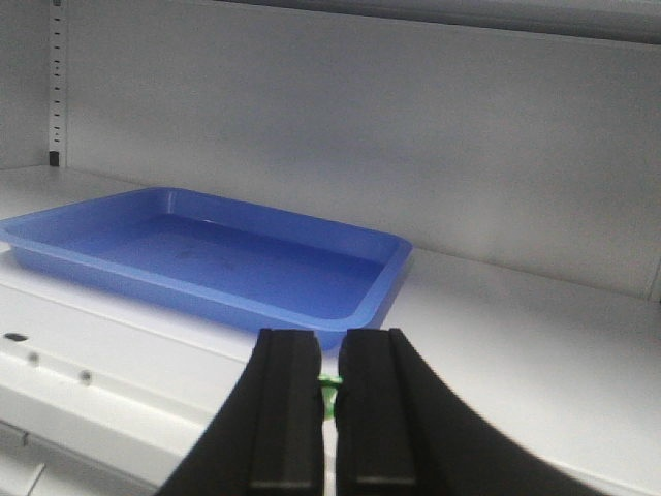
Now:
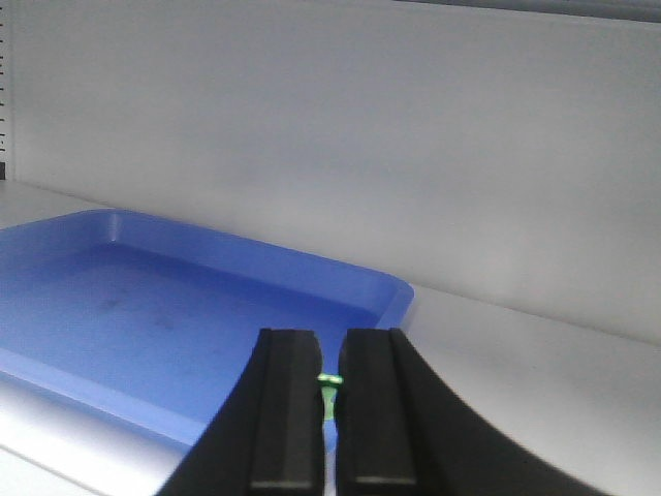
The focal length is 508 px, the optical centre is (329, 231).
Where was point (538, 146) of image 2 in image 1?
[507, 134]
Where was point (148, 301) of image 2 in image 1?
[210, 253]
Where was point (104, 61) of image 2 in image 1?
[149, 65]
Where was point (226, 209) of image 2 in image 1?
[254, 189]
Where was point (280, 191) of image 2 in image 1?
[300, 173]
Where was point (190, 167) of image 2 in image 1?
[223, 154]
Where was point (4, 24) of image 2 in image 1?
[61, 33]
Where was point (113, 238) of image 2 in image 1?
[169, 210]
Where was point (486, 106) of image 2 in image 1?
[467, 103]
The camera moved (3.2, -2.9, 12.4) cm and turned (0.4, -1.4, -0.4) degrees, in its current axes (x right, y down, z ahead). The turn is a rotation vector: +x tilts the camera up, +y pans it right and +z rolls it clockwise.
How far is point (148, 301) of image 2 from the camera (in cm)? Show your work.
Match in image 1: (210, 253)
Lens distortion: small
Corrected for the turn = (210, 253) rotated by (-0.4, 1.4, 0.4) degrees = (223, 256)
Disparity in x = 223 − 148 = 75 px
Pixels from centre = 223 − 329 = -106 px
Depth = (focal length × move right − pixels from centre × move ahead) / disparity = (508 × 3.2 − (-106) × 12.4) / 75 = (1625.6 − (-1314.4)) / 75 = 2940 / 75 = 39.2 cm
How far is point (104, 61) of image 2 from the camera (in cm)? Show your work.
Match in image 1: (149, 65)
Lens distortion: small
Corrected for the turn = (149, 65) rotated by (-0.4, 1.4, 0.4) degrees = (164, 69)
Disparity in x = 164 − 104 = 60 px
Pixels from centre = 164 − 329 = -165 px
Depth = (focal length × move right − pixels from centre × move ahead) / disparity = (508 × 3.2 − (-165) × 12.4) / 60 = (1625.6 − (-2046)) / 60 = 3671.6 / 60 = 61.2 cm
